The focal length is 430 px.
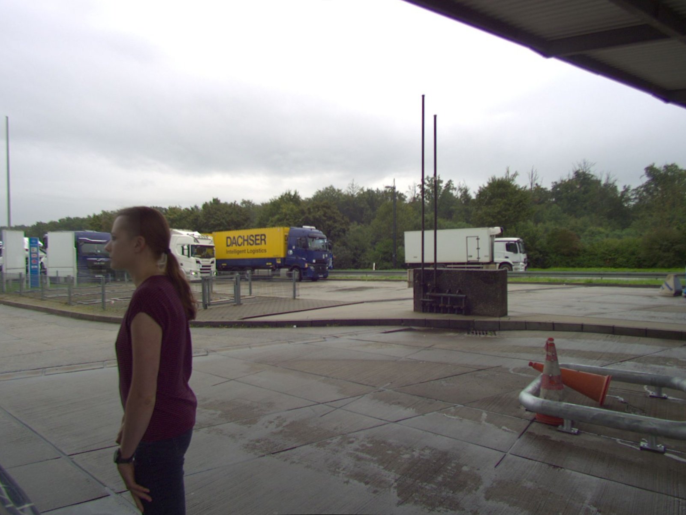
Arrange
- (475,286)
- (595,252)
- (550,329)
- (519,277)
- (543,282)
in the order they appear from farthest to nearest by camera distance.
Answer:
(595,252) → (519,277) → (543,282) → (475,286) → (550,329)

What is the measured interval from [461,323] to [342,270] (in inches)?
1636

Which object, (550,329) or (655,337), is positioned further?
(550,329)

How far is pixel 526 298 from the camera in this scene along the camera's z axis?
16207 millimetres

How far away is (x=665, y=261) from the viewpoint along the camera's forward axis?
117 ft

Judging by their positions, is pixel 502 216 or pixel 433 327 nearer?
pixel 433 327

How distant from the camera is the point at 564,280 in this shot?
2463cm

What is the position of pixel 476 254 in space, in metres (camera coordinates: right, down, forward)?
(11.17, -0.25, 36.24)

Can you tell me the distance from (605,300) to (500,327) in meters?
8.31

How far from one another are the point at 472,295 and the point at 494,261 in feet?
89.4

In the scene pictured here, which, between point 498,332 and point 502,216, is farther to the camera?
point 502,216

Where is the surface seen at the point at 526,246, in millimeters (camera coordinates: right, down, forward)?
(17190, -1048, 40612)

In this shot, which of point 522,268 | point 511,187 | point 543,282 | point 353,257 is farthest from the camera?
point 353,257

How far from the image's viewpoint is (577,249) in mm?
41394

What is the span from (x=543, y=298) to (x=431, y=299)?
7868 millimetres

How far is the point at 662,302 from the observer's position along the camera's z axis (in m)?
14.5

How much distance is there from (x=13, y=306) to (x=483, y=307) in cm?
1600

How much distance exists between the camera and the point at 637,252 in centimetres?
3845

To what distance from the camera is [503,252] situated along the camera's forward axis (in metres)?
35.3

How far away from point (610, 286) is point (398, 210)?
28.5 metres

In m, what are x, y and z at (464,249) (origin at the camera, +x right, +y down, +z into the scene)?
(10.34, -0.71, 36.71)

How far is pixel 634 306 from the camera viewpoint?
1331cm

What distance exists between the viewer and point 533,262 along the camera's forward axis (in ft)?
138
